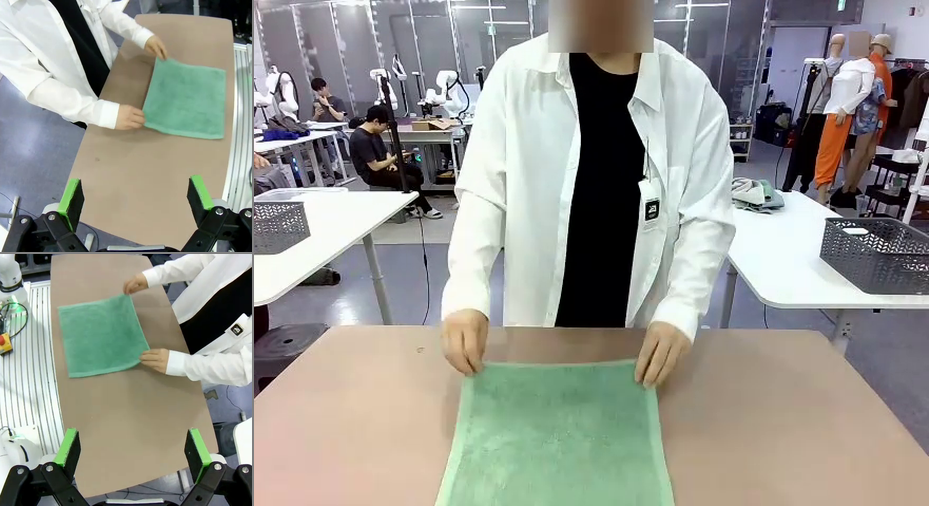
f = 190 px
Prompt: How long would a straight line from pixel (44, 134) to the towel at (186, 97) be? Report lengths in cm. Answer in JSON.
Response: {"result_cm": 177.6}

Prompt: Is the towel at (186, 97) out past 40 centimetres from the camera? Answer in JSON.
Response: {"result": true}

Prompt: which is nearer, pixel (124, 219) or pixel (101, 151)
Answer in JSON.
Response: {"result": "pixel (124, 219)"}

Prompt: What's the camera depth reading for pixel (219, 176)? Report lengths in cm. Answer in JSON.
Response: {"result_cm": 59.9}

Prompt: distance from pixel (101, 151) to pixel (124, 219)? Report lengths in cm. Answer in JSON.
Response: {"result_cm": 28.7}

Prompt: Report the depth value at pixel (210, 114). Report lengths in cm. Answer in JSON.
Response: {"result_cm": 70.0}

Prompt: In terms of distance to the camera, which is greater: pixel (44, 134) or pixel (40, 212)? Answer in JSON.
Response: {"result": "pixel (44, 134)"}

